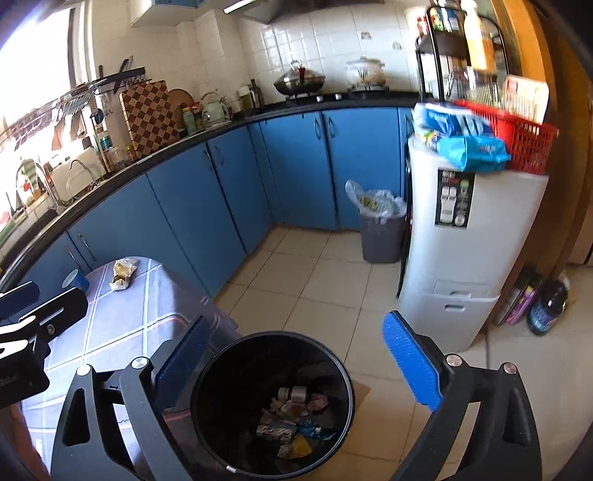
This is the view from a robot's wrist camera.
Next: the black bin @ (208, 372) or the spot at pixel (147, 161), which is closer to the camera? The black bin @ (208, 372).
Given 90 cm, is the spot at pixel (404, 382) nearer the camera than that? (yes/no) Yes.
Is the spot at pixel (131, 242) further away from the camera than the spot at pixel (355, 174)? (yes/no) No.
Which is the far one, the spot at pixel (283, 291) or the spot at pixel (131, 359)? The spot at pixel (283, 291).
Tell me how far into the scene the spot at pixel (262, 279) sits, measured from the camera. 121.6 cm.
Please determine how far apart the spot at pixel (262, 279) and the black bin @ (208, 372) are. 93.2 cm.
